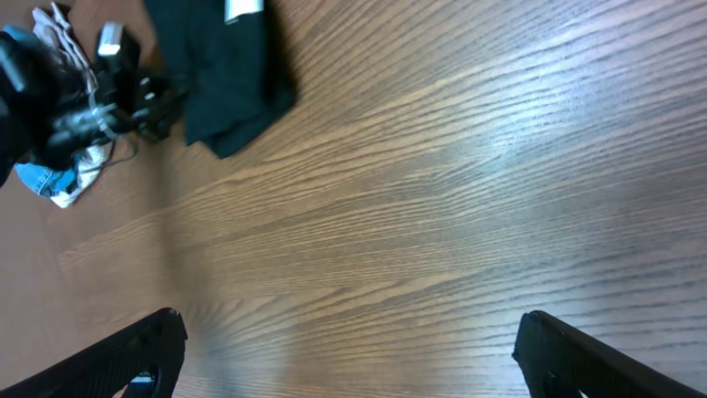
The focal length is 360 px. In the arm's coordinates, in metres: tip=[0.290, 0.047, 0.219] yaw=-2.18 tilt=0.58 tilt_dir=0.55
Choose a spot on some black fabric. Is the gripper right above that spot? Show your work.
Black fabric: at (227, 55)
Going straight down, the gripper lands at: (498, 190)
Offset right in the picture ≈ -0.287 m
Offset up in the picture ≈ 0.124 m
Picture right, in the arm's axes = (cos(yaw), sin(yaw)) = (cos(-2.18), sin(-2.18)) = (-0.572, -0.820)
Picture up, in the arm's axes = (-sin(yaw), cos(yaw)) = (0.820, -0.572)
Move = offset right × picture right + offset up × picture up = -0.287 × (-0.572, -0.820) + 0.124 × (0.820, -0.572) = (0.266, 0.164) m
Goal = tip + move = (0.290, 0.047) + (0.266, 0.164) = (0.556, 0.211) m
Length of the move = √(0.266² + 0.164²) = 0.312 m
Lined up (within 0.02 m)? 0.312 ≥ 0.02, so no
